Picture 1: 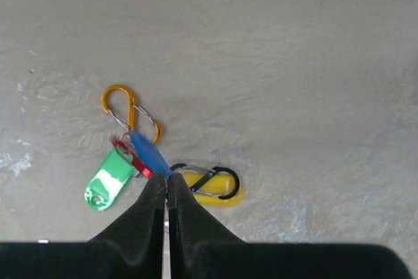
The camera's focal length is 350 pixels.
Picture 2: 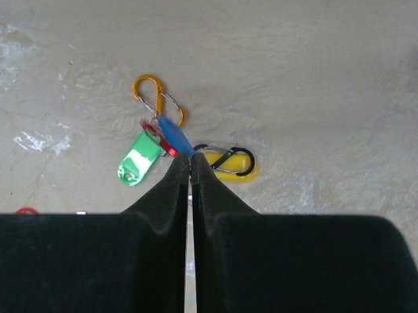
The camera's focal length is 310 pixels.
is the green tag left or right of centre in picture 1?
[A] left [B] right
A

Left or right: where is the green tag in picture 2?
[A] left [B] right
A

